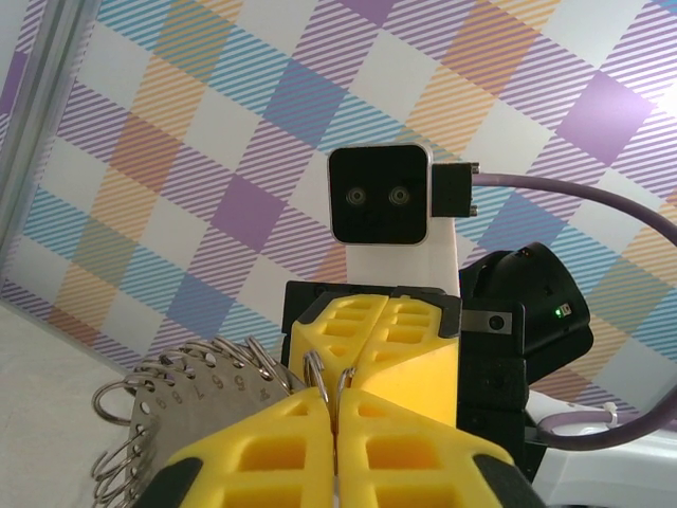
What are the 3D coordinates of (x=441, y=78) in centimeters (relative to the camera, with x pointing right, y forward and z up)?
(14.2, 53.8, 23.0)

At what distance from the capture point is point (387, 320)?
0.130 metres

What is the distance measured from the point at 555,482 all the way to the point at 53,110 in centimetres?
73.3

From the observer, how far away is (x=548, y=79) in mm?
523

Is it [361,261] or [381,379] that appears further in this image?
[361,261]

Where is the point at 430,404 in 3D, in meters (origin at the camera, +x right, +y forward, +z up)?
(0.025, 0.106, -0.038)

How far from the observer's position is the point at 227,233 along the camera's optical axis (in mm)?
628

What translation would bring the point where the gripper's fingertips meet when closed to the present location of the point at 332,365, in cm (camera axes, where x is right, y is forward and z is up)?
(-0.1, 0.9, 0.8)

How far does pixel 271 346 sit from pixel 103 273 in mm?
297

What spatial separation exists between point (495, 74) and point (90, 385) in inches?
27.05

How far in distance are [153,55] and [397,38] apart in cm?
33.5

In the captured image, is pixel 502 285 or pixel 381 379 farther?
pixel 502 285

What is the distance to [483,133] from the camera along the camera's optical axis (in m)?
0.550

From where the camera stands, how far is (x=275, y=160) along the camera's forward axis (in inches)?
23.31

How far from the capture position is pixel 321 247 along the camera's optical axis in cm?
61.7

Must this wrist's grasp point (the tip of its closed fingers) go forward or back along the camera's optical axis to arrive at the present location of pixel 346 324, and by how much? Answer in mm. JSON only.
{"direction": "forward", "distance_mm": 35}

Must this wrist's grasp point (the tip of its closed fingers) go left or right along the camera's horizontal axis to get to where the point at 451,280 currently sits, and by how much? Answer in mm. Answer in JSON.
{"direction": "right", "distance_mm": 49}

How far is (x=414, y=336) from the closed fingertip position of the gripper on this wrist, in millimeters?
37

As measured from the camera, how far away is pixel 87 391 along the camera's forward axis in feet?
1.844

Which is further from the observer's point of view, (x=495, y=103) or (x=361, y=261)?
(x=495, y=103)

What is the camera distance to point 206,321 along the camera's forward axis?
667 mm

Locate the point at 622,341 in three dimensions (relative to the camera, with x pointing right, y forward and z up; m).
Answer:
(0.425, 0.602, -0.126)

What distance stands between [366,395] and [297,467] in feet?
0.068

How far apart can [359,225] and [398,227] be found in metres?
0.017

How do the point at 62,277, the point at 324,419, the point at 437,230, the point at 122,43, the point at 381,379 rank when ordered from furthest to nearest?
the point at 62,277
the point at 122,43
the point at 437,230
the point at 381,379
the point at 324,419

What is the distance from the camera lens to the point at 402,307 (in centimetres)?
14.4

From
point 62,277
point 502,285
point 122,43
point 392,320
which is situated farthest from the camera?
point 62,277
